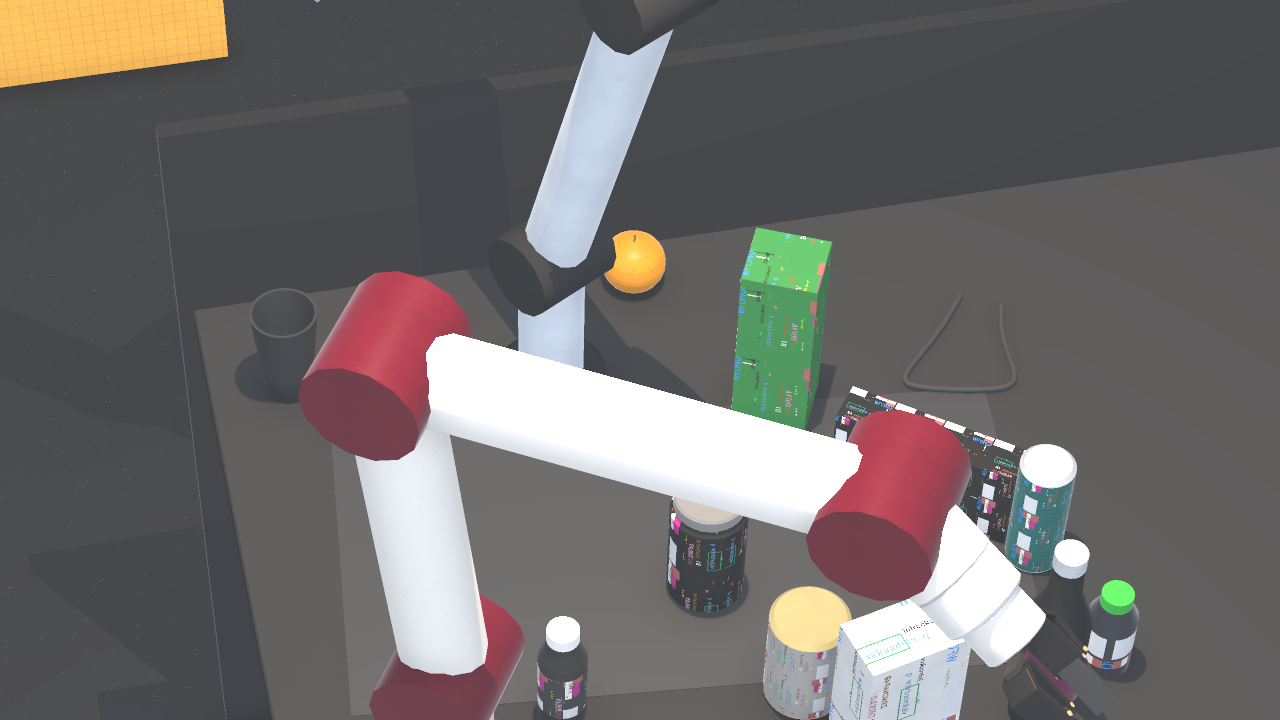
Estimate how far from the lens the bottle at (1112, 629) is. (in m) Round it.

2.9

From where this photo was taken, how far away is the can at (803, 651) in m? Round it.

2.8

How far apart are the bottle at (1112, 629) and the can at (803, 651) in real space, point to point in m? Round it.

0.3

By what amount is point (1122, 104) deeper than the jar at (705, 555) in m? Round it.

0.6

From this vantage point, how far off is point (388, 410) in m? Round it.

2.4

